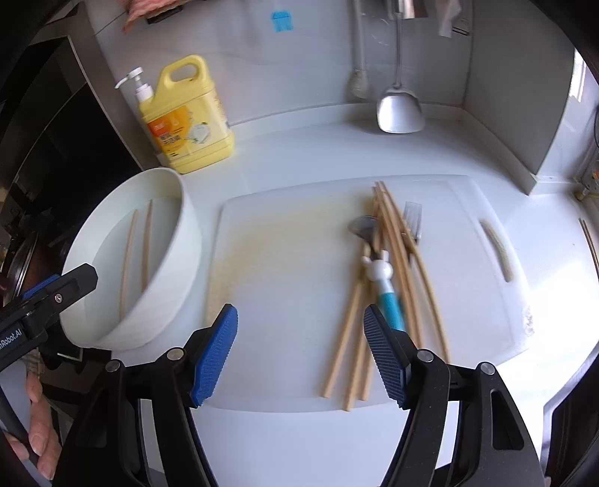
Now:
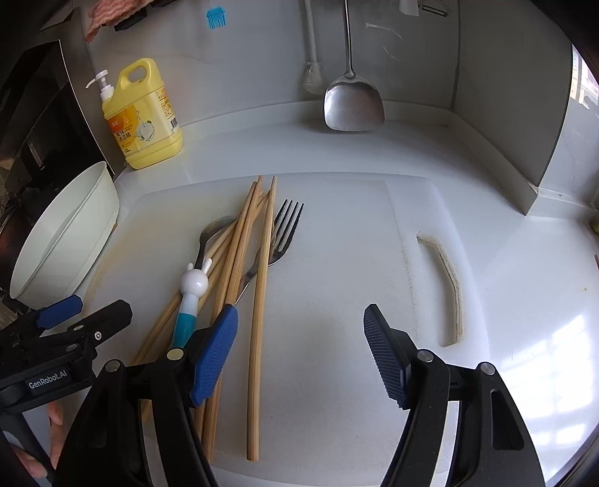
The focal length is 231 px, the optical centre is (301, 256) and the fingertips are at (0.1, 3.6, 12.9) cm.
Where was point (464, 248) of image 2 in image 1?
[504, 229]
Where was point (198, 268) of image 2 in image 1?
[379, 259]
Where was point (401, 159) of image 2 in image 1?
[445, 159]
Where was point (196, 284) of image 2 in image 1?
[386, 270]
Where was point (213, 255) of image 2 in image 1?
[381, 247]
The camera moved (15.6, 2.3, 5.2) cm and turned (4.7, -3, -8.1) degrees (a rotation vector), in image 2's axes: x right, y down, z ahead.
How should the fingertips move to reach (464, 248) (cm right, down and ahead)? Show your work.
Match in image 1: (504, 229)
Lens distortion: too large to triangulate
Depth by eye ≈ 17.5 cm
Right of the camera ≈ 15.1 cm
Down from the camera ≈ -0.7 cm
From the fingertips = (right, down, depth) - fingertips = (15.1, -0.7, 17.5) - (0.1, 3.6, 12.9) = (15.0, -4.3, 4.6) cm
Between the fingers? no
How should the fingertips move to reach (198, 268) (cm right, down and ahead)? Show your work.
Match in image 1: (379, 259)
Lens distortion: small
With the camera's turn undone = (379, 259) rotated by (-4.7, 3, 8.1) degrees = (391, 290)
Shift in x = 391 - 198 = 193 px
Pixels from centre = 391 - 301 = 90 px
Depth = (focal length * move right - pixels from centre * move ahead) / shift = (231 * 15.6 - 90 * 5.2) / 193 = (3603.6 - 468) / 193 = 3135.6 / 193 = 16.2 cm
Right of the camera ≈ -7.7 cm
Down from the camera ≈ 0.9 cm
From the fingertips = (right, down, depth) - fingertips = (-7.7, 0.9, 16.2) - (0.1, 3.6, 12.9) = (-7.8, -2.7, 3.3) cm
Between the fingers? no
